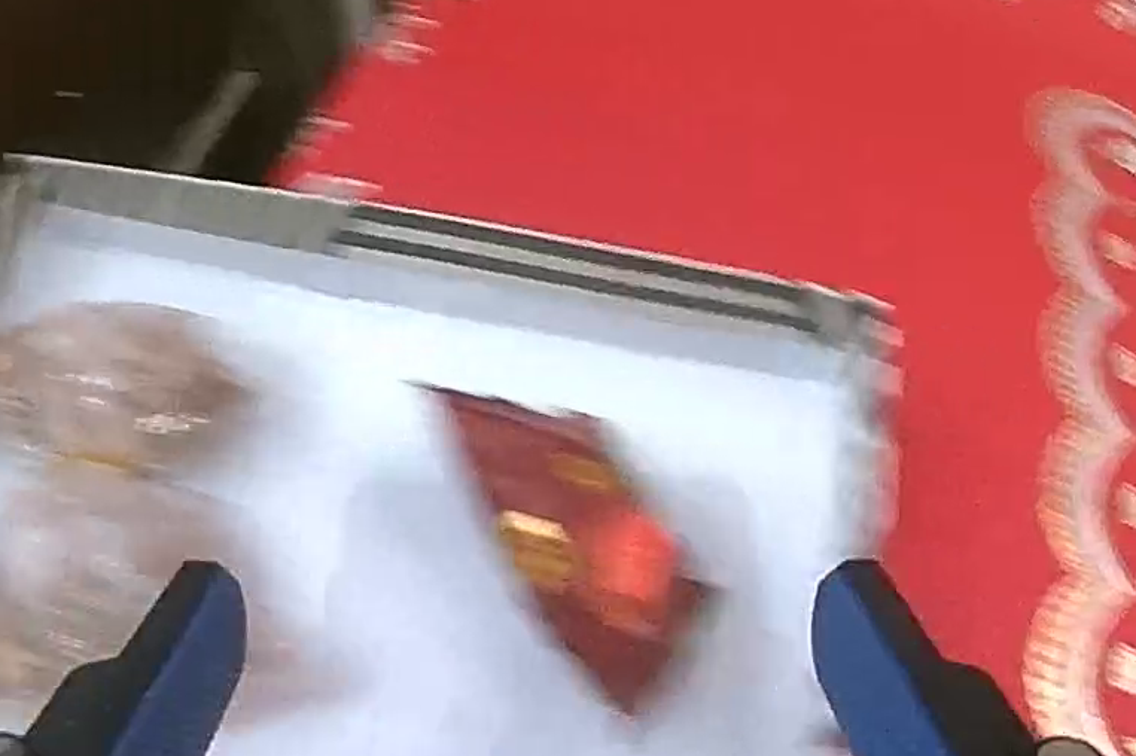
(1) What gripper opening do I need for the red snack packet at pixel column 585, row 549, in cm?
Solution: A grasp on the red snack packet at pixel column 585, row 549 requires a jaw opening of about 2.8 cm.
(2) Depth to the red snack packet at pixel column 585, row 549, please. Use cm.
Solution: The camera sees the red snack packet at pixel column 585, row 549 at a depth of 16.2 cm.
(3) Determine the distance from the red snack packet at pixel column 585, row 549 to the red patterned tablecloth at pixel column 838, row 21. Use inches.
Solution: A string stretched from the red snack packet at pixel column 585, row 549 to the red patterned tablecloth at pixel column 838, row 21 would measure 8.8 in.
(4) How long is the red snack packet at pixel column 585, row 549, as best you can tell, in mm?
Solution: End to end, the red snack packet at pixel column 585, row 549 spans about 64 mm.
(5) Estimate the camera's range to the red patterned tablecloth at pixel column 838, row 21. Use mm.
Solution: Seen from the camera, the red patterned tablecloth at pixel column 838, row 21 lies at a depth of 298 mm.
